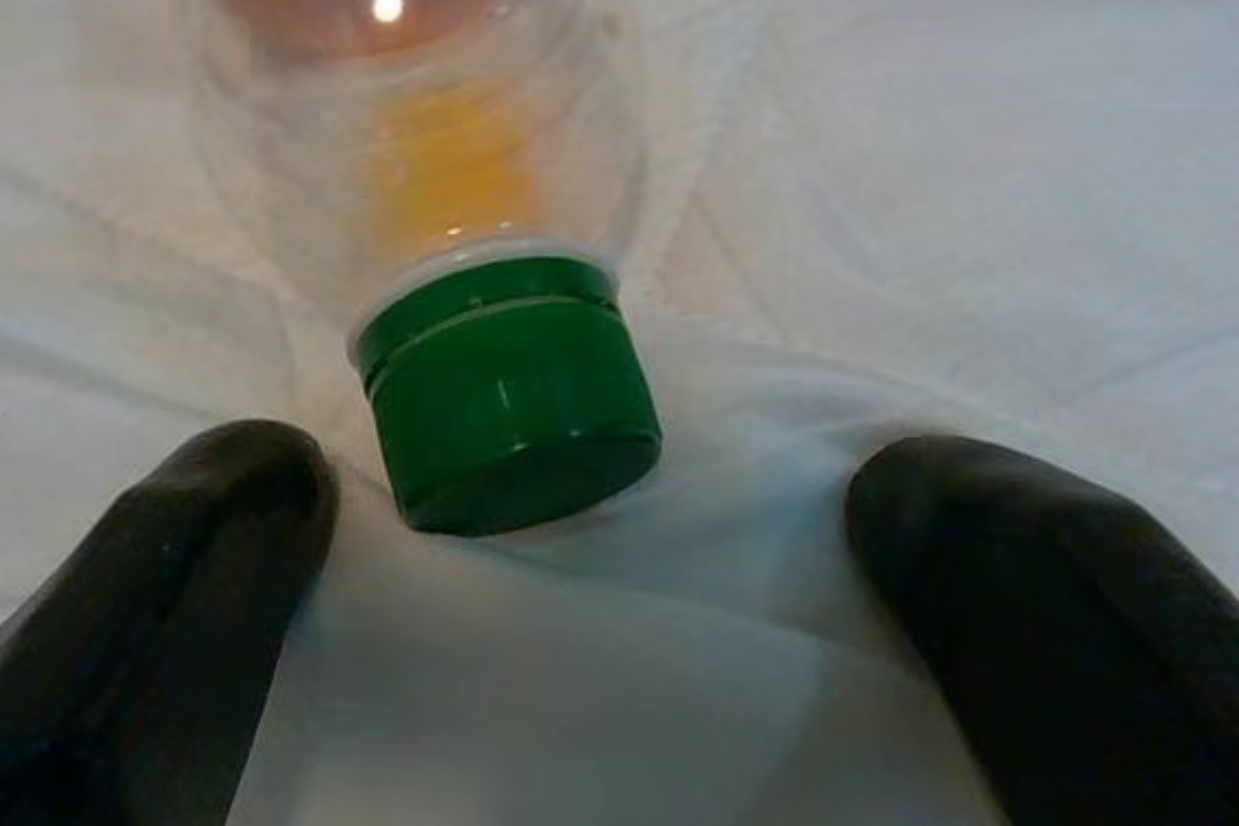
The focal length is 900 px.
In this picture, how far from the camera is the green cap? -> 8.8 cm
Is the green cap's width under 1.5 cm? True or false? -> false
